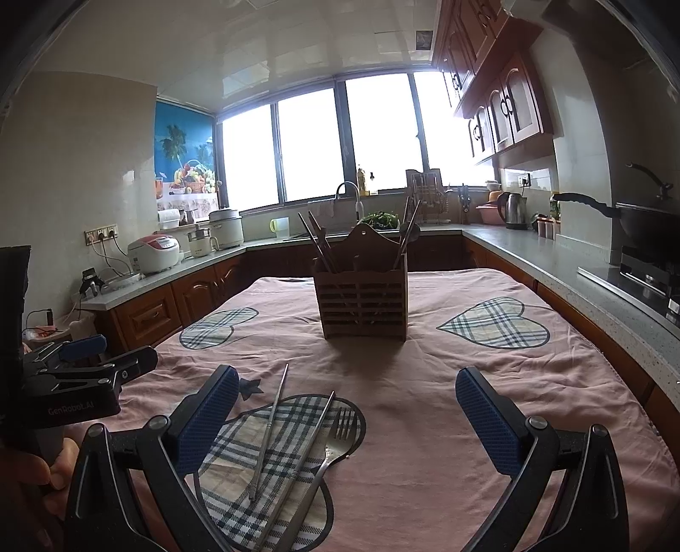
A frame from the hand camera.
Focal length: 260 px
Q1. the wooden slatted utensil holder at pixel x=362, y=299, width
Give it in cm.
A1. 14.7 cm.

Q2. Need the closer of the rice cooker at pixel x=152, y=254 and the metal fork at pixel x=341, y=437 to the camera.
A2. The metal fork.

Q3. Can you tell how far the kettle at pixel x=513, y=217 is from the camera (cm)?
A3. 130.5 cm.

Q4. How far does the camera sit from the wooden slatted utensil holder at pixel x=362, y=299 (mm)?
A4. 411 mm.

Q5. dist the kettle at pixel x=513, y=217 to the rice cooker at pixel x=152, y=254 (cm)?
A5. 209.3 cm.

